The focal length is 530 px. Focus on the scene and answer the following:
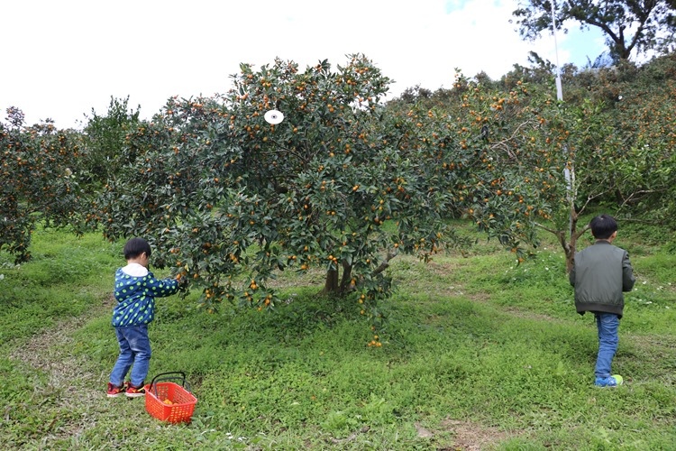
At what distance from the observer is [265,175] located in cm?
577

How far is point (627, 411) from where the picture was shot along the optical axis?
418 centimetres

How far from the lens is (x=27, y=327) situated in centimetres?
654

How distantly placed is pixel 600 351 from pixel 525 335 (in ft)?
4.11

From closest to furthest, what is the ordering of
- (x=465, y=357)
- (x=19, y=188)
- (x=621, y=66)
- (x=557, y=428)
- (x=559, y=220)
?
(x=557, y=428) < (x=465, y=357) < (x=19, y=188) < (x=559, y=220) < (x=621, y=66)

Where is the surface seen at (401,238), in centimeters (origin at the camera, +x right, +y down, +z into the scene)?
(60, 12, 504)

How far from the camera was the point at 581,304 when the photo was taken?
4777mm

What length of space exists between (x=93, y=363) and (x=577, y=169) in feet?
24.5

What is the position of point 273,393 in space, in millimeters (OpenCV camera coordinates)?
(-561, 1462, 4621)

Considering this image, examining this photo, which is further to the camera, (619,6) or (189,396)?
(619,6)

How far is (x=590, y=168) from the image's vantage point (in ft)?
28.3

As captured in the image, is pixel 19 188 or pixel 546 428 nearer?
pixel 546 428

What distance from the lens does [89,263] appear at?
9.90 metres

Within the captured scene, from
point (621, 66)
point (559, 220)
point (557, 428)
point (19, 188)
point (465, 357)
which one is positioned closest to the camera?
point (557, 428)

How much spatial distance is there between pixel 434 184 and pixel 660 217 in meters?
4.98

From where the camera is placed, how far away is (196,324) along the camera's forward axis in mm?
6480

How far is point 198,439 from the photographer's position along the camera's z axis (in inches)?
142

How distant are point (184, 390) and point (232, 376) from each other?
726 millimetres

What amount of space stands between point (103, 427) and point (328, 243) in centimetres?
232

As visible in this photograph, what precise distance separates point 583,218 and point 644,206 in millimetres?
5277

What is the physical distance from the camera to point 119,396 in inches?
174

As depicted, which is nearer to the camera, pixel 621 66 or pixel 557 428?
pixel 557 428

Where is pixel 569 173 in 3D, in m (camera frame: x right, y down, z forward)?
(3.91, -0.88, 8.98)
